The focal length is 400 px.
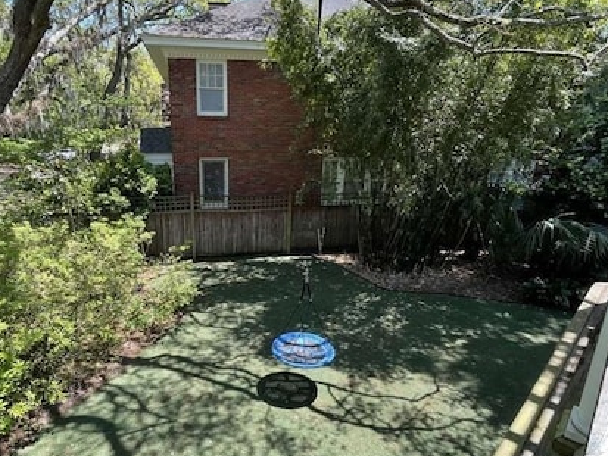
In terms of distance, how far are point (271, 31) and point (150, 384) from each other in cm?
749

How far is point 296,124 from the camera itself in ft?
34.4

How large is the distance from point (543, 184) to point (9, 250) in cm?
884

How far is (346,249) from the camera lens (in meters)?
10.0

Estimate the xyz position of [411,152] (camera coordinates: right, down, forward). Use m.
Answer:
(1.81, -1.31, 7.37)

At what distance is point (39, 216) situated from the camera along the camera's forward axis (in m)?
6.22

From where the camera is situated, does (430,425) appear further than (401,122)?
No

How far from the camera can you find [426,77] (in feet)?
21.8

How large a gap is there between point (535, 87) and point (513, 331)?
3.74 meters

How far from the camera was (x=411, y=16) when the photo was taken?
6503mm

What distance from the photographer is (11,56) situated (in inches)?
197

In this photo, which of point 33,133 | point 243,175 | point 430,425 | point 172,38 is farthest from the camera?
point 243,175

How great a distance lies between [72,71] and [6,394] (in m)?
6.91

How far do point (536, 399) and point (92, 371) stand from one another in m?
4.22

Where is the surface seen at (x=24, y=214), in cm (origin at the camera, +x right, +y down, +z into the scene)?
(-461, -23, 605)

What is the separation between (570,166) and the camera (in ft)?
26.3

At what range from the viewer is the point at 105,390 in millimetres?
4006

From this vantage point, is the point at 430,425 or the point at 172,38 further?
the point at 172,38

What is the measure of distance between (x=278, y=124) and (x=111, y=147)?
4.19m

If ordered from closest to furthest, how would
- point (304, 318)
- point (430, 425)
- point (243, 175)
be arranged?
point (430, 425), point (304, 318), point (243, 175)

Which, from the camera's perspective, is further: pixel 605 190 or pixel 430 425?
pixel 605 190

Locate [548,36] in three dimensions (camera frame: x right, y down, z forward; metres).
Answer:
(3.65, -2.91, 6.78)

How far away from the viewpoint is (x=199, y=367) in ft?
14.9
